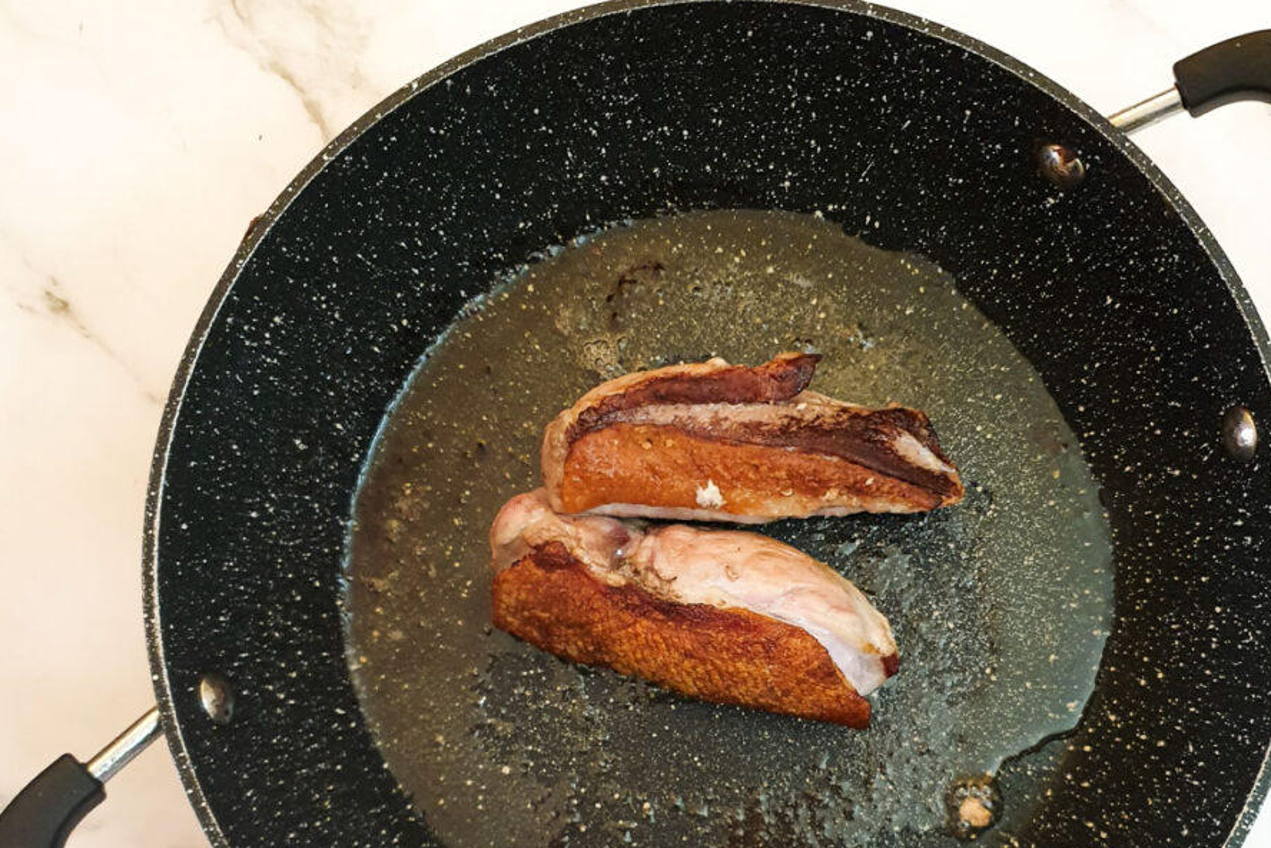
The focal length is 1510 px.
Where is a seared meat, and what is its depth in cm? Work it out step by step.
Location: (740, 447)
Edges: (541, 441), (946, 459)
Span in pixels = √((946 - 541)² + (459 - 441)²) = 405 px
True span ≈ 11.0 cm
Depth = focal length · true span / span in pixels = 1510 · 11.0 / 405 = 41.0 cm
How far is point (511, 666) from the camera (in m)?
0.435
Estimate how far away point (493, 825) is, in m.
0.434
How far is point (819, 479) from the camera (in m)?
0.409
